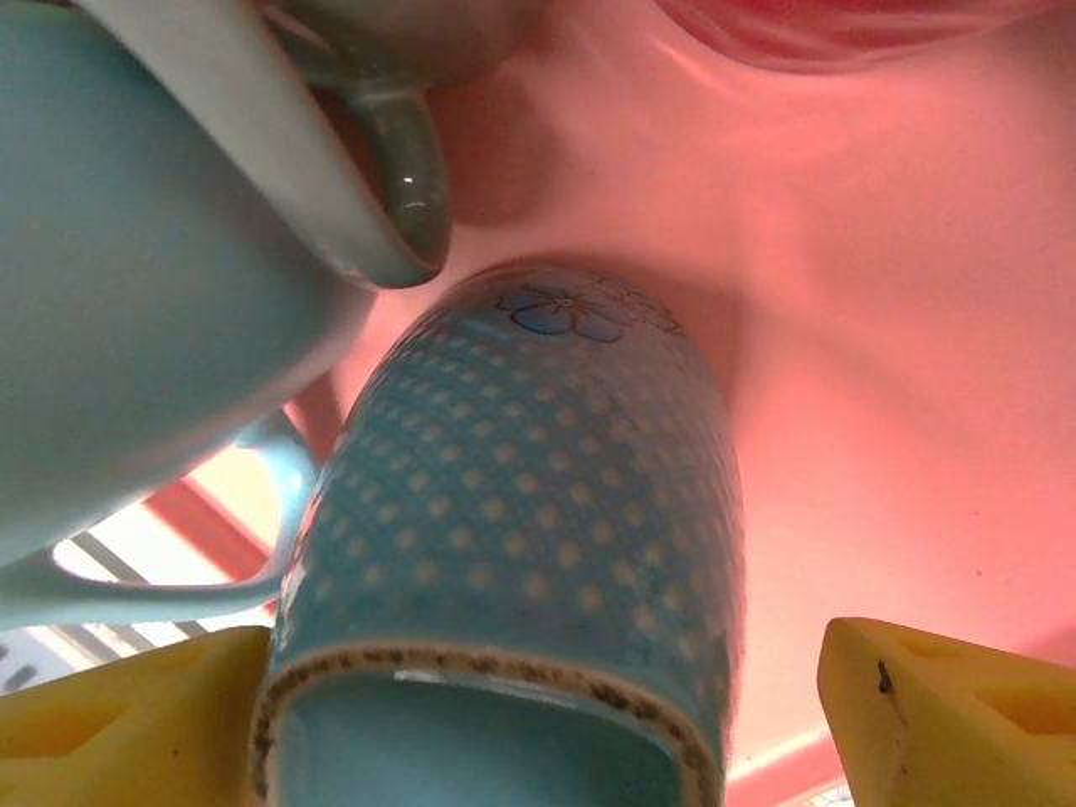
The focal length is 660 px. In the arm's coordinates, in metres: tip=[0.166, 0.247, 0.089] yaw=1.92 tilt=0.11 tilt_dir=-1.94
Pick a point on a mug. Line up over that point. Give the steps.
Mug: pixel (510, 622)
Going straight down, the gripper lands at: (572, 437)
Error right in the image ~ -0.003 m
Error up in the image ~ 0.022 m (measured in the arm's xy plane; from this camera angle, the point appears below the landing spot)
Image right, in the arm's axes = (cos(yaw), sin(yaw)) = (cos(1.92), sin(1.92)) = (-0.342, 0.940)
Image up, in the arm's axes = (-sin(yaw), cos(yaw)) = (-0.940, -0.342)
Move = error right * image right + error up * image up = -0.003 * (-0.342, 0.940) + 0.022 * (-0.940, -0.342) = (-0.020, -0.010) m
Target = tip + move = (0.166, 0.247) + (-0.020, -0.010) = (0.146, 0.237) m
Length of the move = sqrt((-0.020)**2 + (-0.010)**2) = 0.022 m
Already lined up (within 0.02 m)? 0.022 >= 0.02, so no
